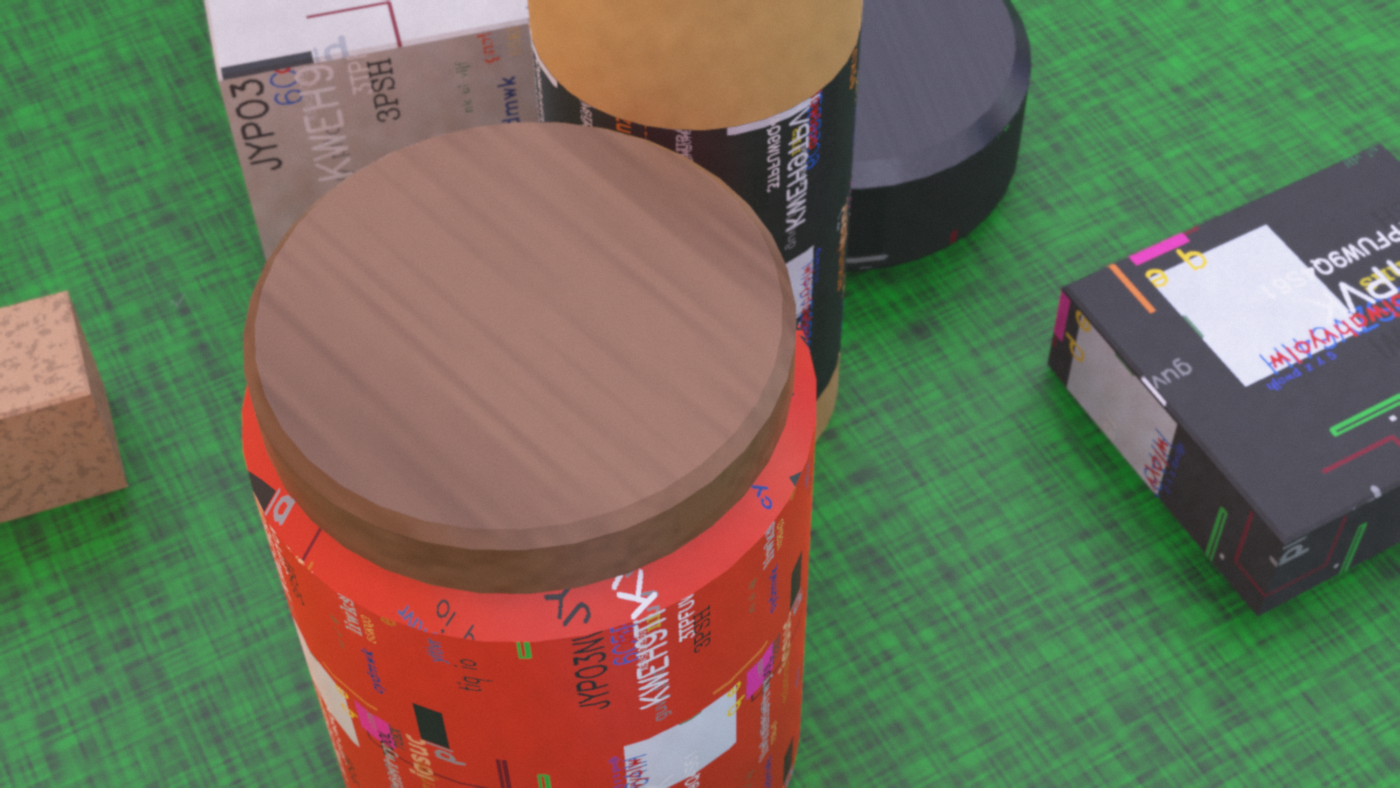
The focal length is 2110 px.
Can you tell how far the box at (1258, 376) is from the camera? 42.0 centimeters
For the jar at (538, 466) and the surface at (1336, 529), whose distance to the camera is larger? the surface at (1336, 529)
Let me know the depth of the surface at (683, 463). 28.8 centimeters
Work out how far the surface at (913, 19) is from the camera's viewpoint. 47.4 centimeters
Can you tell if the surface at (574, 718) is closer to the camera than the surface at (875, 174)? yes
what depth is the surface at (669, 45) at 34.0 centimeters
